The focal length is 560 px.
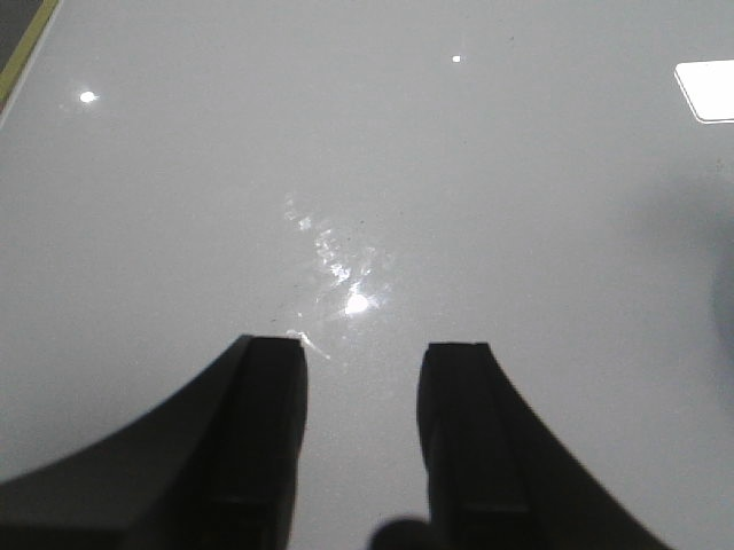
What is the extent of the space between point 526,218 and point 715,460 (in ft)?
0.613

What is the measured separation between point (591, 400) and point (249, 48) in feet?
1.450

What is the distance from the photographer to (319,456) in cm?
32.1

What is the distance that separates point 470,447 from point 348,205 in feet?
1.157

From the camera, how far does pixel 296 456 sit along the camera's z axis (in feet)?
0.326

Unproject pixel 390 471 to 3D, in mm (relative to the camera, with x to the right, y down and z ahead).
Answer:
(13, 123, 314)

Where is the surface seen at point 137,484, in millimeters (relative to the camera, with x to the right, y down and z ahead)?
(-26, 27, 65)

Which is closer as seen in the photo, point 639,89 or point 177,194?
point 177,194

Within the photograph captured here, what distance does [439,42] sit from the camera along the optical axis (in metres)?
0.545

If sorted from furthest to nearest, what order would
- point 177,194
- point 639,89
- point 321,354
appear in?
point 639,89 → point 177,194 → point 321,354

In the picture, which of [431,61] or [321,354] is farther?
[431,61]

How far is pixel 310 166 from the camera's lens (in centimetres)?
45.6

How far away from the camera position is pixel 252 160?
1.527ft

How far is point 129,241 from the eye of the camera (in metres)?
0.423

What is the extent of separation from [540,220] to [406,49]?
0.233m

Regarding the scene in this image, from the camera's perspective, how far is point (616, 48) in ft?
1.711

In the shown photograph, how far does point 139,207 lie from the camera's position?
0.442 m

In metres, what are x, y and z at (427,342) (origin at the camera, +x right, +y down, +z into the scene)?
(0.038, 0.059, 0.357)

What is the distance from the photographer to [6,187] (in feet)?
1.529

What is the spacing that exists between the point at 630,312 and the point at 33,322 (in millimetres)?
396

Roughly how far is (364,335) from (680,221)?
0.239 metres

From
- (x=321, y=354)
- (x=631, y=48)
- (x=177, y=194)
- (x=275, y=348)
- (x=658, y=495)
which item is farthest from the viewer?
(x=631, y=48)

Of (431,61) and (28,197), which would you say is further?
(431,61)
